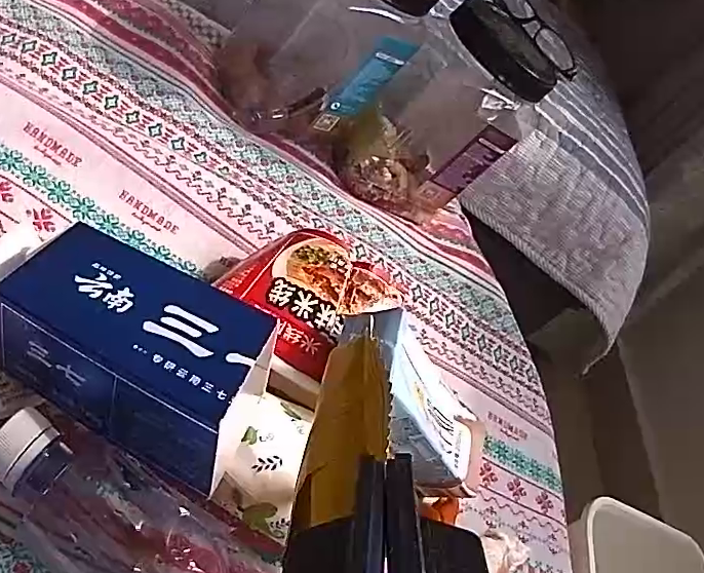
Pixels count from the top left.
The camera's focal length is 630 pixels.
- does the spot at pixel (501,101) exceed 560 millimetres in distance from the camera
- Nope.
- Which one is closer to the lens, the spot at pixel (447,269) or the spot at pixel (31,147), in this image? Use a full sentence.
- Of the spot at pixel (447,269) and the spot at pixel (31,147), nearest the camera position is the spot at pixel (31,147).
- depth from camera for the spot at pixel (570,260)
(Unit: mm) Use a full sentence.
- From where the picture was taken, the spot at pixel (570,260) is about 613 millimetres away.
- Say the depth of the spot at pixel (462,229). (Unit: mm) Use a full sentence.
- Relative to the camera, the spot at pixel (462,229) sits at a depth of 550 millimetres.
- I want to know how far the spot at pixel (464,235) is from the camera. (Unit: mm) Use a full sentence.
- The distance between the lens and the spot at pixel (464,235) is 543 millimetres.
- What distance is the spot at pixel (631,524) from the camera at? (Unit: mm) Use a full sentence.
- In this image, the depth of the spot at pixel (631,524) is roughly 489 millimetres.
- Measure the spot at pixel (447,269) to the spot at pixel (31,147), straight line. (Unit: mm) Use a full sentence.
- The straight-line distance between the spot at pixel (447,269) and the spot at pixel (31,147) is 321 millimetres.
